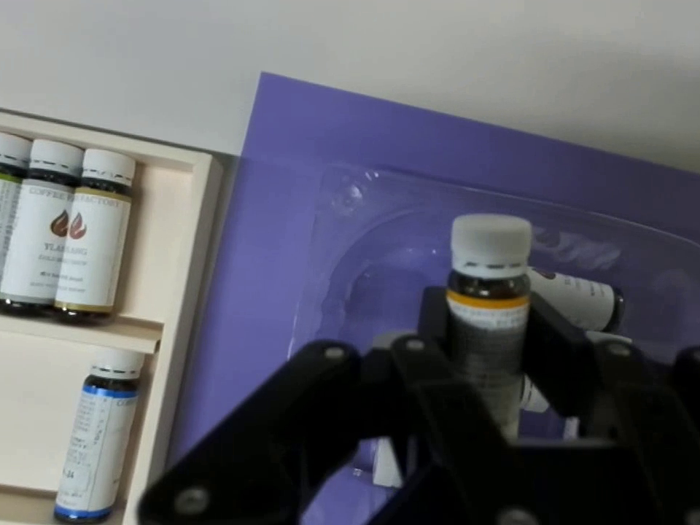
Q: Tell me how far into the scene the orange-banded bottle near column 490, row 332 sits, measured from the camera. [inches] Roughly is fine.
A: ~6 inches.
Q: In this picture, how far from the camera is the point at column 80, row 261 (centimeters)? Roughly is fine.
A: ~25 centimeters.
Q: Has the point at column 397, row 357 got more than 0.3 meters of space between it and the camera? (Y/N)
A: N.
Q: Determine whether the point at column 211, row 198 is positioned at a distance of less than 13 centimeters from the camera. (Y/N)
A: N.
